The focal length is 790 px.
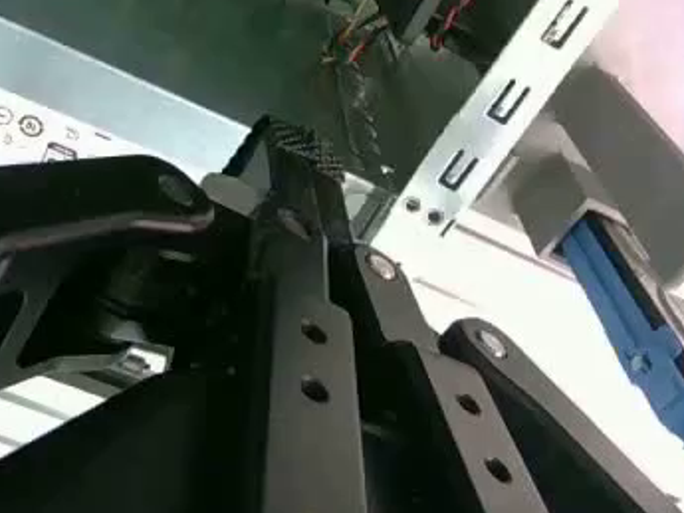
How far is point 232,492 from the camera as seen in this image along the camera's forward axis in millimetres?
71

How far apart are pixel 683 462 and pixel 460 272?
0.742ft

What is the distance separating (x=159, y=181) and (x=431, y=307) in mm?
358

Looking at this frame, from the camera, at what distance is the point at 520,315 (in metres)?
0.469

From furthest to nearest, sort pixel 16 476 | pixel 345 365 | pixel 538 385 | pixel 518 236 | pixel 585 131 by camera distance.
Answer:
1. pixel 518 236
2. pixel 585 131
3. pixel 538 385
4. pixel 345 365
5. pixel 16 476

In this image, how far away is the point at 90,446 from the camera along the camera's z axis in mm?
73

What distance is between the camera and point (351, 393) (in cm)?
8.9

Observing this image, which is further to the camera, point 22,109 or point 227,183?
point 22,109

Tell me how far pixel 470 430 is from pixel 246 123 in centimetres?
14.0

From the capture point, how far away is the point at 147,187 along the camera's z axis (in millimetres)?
108

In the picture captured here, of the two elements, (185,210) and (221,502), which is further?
(185,210)

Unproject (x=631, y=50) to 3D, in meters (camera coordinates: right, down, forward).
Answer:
(0.130, -0.094, 0.372)

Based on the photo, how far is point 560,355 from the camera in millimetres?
489

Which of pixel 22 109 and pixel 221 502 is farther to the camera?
pixel 22 109

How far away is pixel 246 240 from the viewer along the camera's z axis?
0.387ft

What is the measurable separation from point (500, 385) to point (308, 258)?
0.032 m

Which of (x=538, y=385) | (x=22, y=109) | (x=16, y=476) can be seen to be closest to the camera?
(x=16, y=476)

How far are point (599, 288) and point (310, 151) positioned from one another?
0.228m

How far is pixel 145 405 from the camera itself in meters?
0.083

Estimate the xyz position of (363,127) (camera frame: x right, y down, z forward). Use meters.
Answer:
(0.006, -0.040, 0.248)

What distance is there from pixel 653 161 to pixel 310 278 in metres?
0.242

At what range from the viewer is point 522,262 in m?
0.447

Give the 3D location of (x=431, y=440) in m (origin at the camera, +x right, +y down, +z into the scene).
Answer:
(0.010, 0.021, 0.091)
